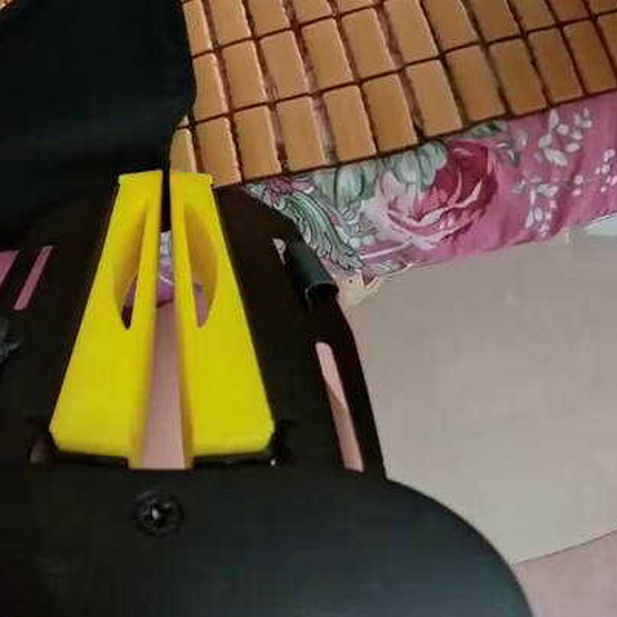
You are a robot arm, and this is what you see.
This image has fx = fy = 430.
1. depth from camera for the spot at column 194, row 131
10.2 in.
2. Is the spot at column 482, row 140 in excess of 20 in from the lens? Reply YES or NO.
NO.
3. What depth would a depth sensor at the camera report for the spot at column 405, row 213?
10.4 in.
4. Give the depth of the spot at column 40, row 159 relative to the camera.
10.7 in.
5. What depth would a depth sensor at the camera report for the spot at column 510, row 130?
9.4 in.
